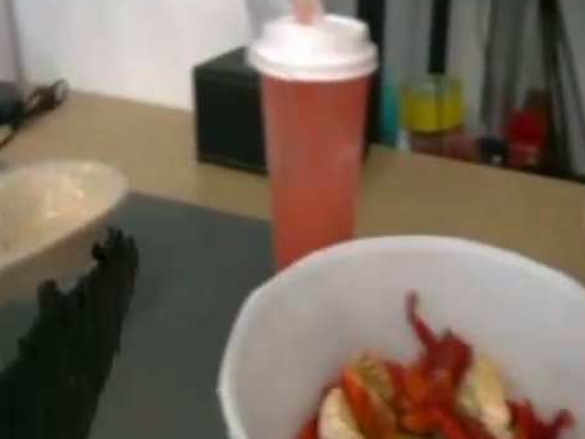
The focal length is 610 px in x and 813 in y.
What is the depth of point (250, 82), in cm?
74.1
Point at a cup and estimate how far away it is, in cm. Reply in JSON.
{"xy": [315, 58], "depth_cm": 40.5}
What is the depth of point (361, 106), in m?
0.437
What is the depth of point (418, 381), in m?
0.397
